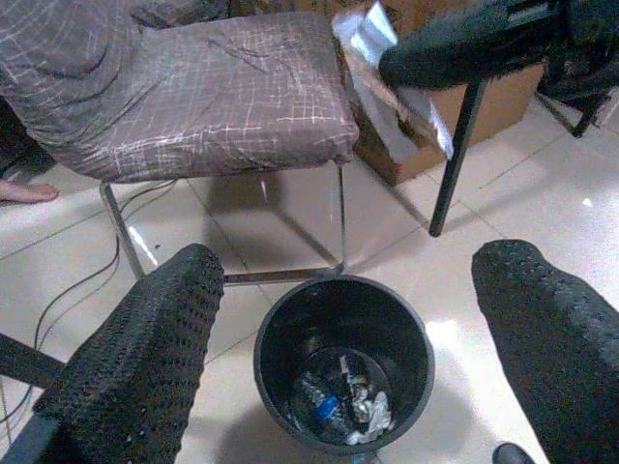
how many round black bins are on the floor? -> There is one round black bin on the floor.
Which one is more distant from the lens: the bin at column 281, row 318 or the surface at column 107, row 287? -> the surface at column 107, row 287
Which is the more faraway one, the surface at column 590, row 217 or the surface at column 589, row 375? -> the surface at column 590, row 217
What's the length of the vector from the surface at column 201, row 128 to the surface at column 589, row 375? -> around 59.1 cm
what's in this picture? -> A wrist or gripper camera view of an open black bin with some trash in it on a shiny tiled floor, with a cloth-covered metal-legged seat and a cardboard box behind it and dark gripper parts around the edges.
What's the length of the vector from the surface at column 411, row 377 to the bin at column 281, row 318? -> around 22.4 cm
